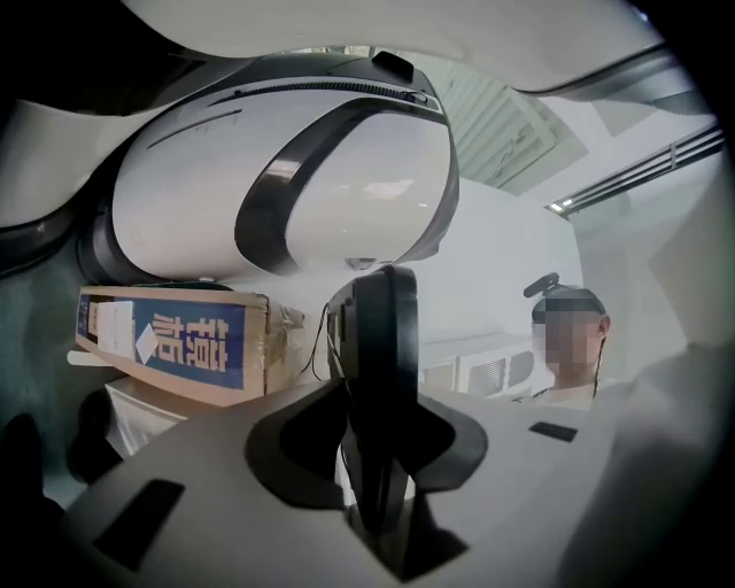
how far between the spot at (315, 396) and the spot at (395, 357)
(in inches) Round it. 2
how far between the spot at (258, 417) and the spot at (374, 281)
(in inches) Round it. 3
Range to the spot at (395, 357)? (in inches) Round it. 3
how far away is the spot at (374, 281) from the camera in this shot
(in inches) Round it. 3
